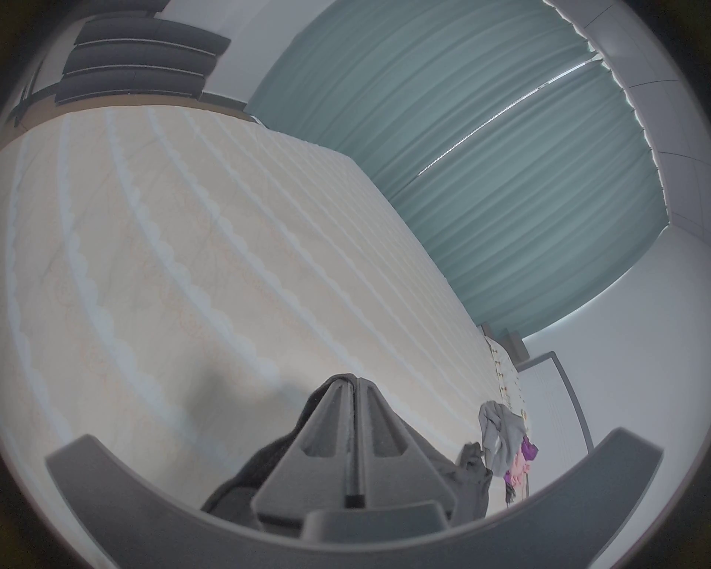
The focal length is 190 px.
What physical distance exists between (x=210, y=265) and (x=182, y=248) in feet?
0.113

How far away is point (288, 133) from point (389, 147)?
0.880m

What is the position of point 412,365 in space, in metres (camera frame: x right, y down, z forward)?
(0.107, 0.150, 0.336)

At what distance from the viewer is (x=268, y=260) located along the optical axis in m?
0.221

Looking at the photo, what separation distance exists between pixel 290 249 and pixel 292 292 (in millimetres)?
70

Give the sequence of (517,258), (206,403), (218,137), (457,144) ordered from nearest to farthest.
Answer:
(206,403) → (218,137) → (457,144) → (517,258)

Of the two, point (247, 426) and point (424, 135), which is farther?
point (424, 135)

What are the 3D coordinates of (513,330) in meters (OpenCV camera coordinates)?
(1.479, 0.430, 1.470)

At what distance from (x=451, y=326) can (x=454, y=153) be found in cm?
113.5

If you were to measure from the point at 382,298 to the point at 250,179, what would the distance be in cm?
32.3

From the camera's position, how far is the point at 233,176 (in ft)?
0.793

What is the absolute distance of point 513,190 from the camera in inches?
39.15

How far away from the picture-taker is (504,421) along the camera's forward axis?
0.414 m

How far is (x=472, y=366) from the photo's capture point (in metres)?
0.644

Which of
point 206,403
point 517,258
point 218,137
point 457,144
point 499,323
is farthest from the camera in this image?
point 499,323

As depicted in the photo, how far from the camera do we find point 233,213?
0.696 feet

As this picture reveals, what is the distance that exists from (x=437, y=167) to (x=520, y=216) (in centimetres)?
68.6

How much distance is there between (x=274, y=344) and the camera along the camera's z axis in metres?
0.176

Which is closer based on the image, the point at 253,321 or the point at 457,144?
the point at 253,321

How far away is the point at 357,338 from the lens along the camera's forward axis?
0.266 meters

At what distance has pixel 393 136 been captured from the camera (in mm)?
1113

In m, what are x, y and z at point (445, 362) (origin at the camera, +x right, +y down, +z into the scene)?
(0.234, 0.204, 0.455)

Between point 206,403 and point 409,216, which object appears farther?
point 409,216
